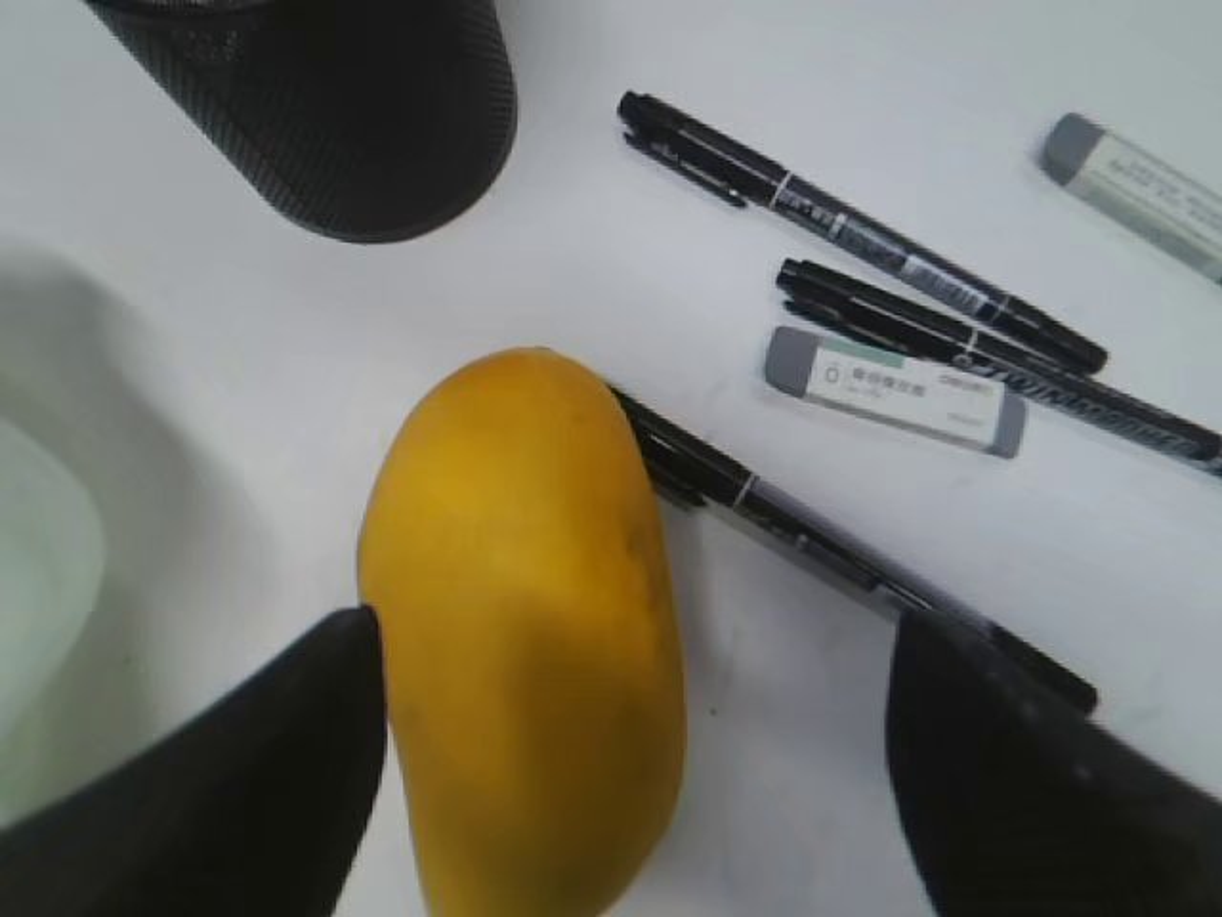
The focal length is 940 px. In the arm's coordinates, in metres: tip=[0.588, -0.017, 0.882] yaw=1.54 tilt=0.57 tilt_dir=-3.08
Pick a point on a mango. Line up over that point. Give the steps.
Mango: pixel (526, 633)
Spot straight below the gripper: (648, 661)
Error right in the picture ≈ -0.018 m
Error up in the picture ≈ 0.007 m
Picture right, in the arm's axes = (cos(yaw), sin(yaw)) = (cos(1.54), sin(1.54)) = (0.031, 1.000)
Picture up, in the arm's axes = (-sin(yaw), cos(yaw)) = (-1.000, 0.031)
Move = error right × picture right + error up × picture up = -0.018 × (0.031, 1.000) + 0.007 × (-1.000, 0.031) = (-0.008, -0.018) m
Goal = tip + move = (0.588, -0.017) + (-0.008, -0.018) = (0.580, -0.035) m
Distance to move = √((-0.008)² + (-0.018)²) = 0.01970 m
Lined up already (within 0.02 m)? 0.01970 < 0.02, so yes
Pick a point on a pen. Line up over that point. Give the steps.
Pen: pixel (841, 554)
Spot straight below the gripper: (648, 661)
Error right in the picture ≈ 0.046 m
Error up in the picture ≈ 0.025 m
Picture right, in the arm's axes = (cos(yaw), sin(yaw)) = (cos(1.54), sin(1.54)) = (0.031, 1.000)
Picture up, in the arm's axes = (-sin(yaw), cos(yaw)) = (-1.000, 0.031)
Move = error right × picture right + error up × picture up = 0.046 × (0.031, 1.000) + 0.025 × (-1.000, 0.031) = (-0.024, 0.047) m
Goal = tip + move = (0.588, -0.017) + (-0.024, 0.047) = (0.564, 0.030) m
Distance to move = √((-0.024)² + 0.047²) = 0.053 m
Lined up already (within 0.02 m)? 0.053 ≥ 0.02, so no
